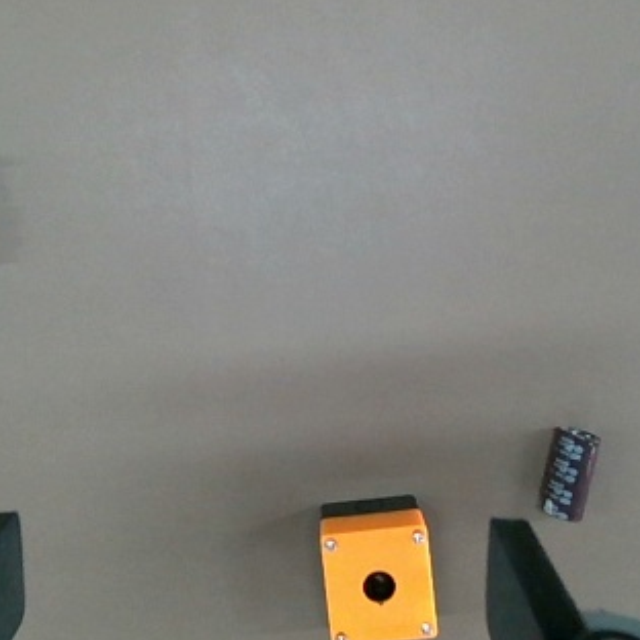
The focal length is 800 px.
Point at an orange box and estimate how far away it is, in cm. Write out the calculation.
Pixel: (376, 544)
Opposite edges: (325, 577), (431, 566)
Size in pixels = sqrt((431 - 325)^2 + (577 - 566)^2) = 107 px
Physical size ≈ 7.2 cm
Distance = focal length * physical size / size in pixels = 800 * 7.2 / 107 = 53.8 cm
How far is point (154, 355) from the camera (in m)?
0.59
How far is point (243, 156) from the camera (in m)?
0.58
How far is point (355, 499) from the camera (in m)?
0.59
